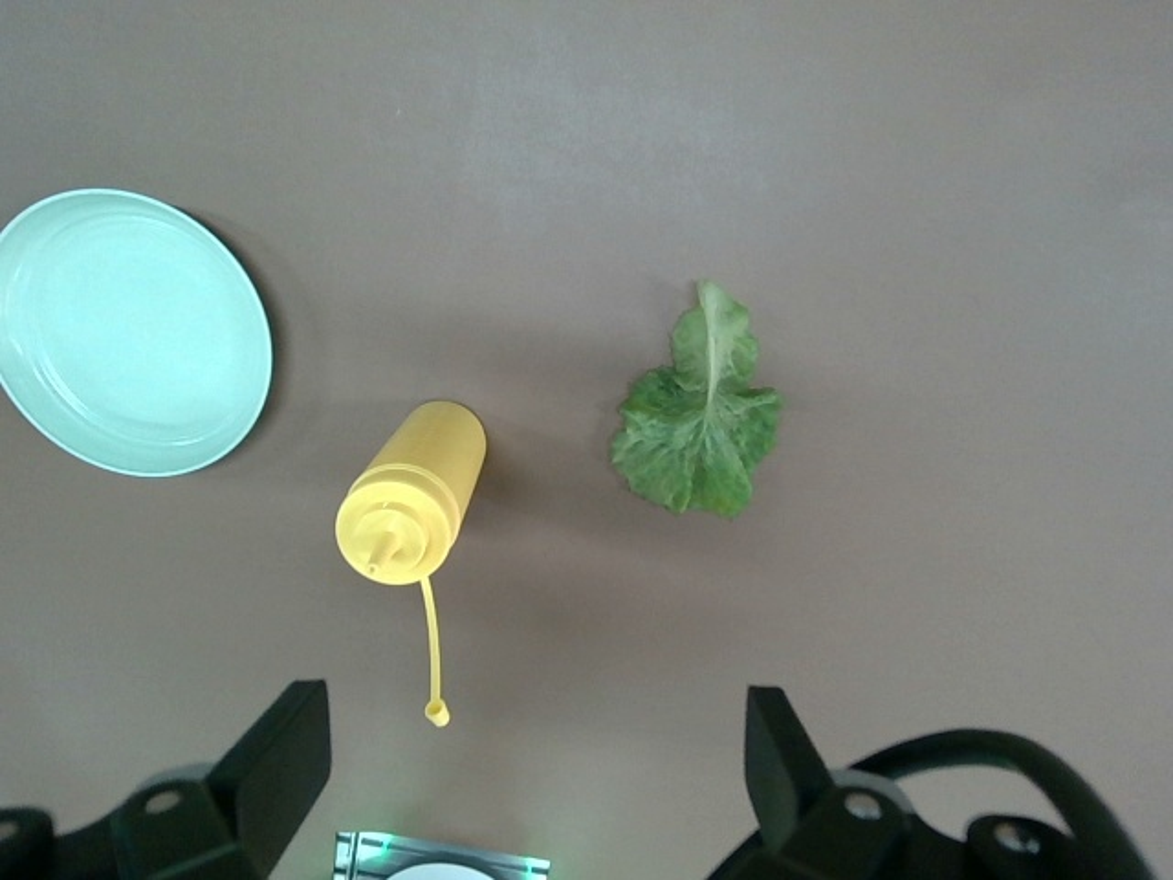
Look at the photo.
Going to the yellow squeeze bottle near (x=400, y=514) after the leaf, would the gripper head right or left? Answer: left
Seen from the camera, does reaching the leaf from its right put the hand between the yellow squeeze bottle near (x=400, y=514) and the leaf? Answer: no
